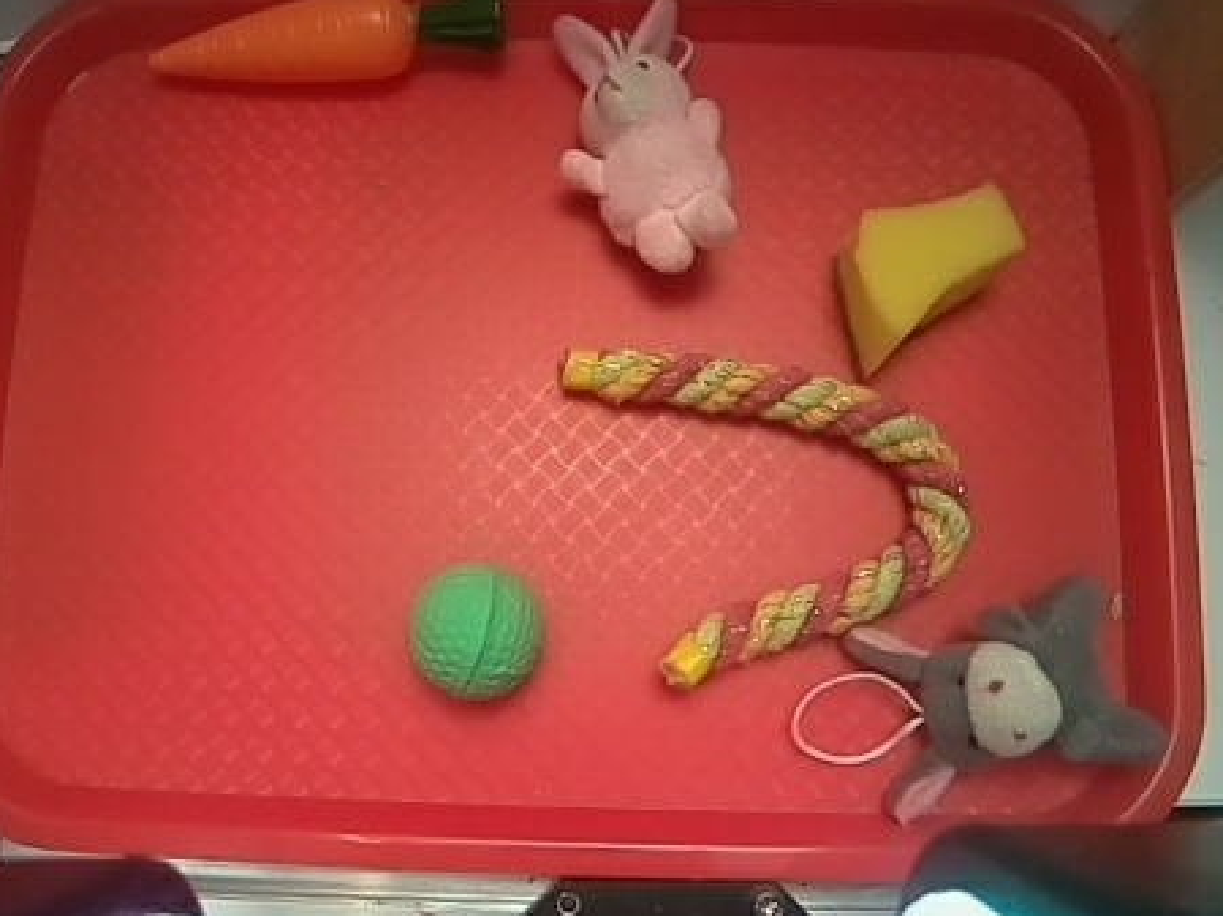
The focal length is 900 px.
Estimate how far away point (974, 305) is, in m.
0.30
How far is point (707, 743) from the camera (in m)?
0.28
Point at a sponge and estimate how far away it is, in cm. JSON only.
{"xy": [917, 262], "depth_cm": 27.1}
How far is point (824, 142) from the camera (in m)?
0.30
